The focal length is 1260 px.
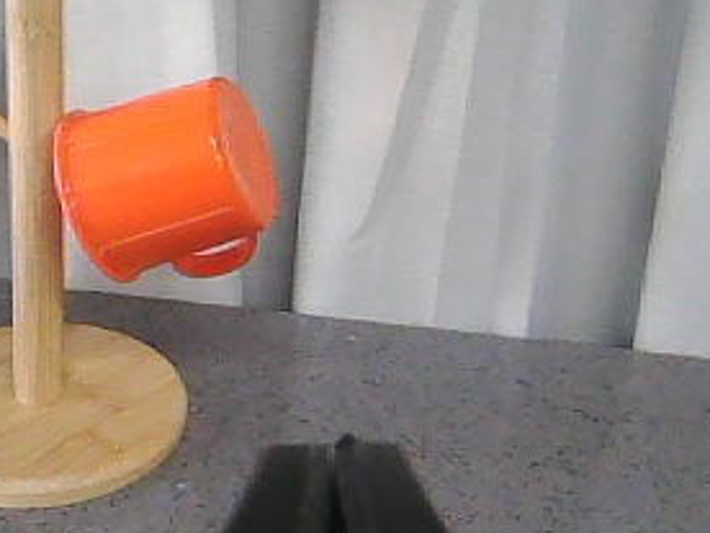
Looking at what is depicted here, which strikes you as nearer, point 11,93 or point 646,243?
point 11,93

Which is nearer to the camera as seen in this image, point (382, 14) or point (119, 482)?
point (119, 482)

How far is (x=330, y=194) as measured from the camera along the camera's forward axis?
65.6 cm

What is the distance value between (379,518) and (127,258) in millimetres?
418

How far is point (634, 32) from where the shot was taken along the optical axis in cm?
62.6

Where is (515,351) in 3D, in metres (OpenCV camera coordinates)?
(0.084, 0.045, 0.670)

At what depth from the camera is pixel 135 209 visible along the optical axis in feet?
1.60

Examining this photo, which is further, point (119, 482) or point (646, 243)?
point (646, 243)

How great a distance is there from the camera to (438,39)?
0.60m

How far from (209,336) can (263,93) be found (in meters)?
0.13

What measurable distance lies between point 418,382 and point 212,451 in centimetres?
12.0

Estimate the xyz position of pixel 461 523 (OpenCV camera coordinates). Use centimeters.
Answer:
(4.5, 10.9, 54.1)

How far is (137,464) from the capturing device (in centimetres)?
54.3

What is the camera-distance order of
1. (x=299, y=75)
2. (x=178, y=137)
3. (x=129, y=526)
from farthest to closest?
(x=299, y=75), (x=129, y=526), (x=178, y=137)

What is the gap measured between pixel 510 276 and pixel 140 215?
251mm

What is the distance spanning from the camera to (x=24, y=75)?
50.0cm

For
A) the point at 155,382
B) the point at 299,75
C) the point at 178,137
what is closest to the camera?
the point at 178,137

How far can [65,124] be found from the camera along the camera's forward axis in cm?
50.6

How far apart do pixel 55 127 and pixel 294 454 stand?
1.394 ft

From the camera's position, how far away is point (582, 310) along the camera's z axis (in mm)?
698

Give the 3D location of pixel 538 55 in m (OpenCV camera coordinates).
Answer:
(0.089, -0.102, 0.613)

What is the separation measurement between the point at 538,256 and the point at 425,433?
0.422ft

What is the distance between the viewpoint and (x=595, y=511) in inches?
21.89
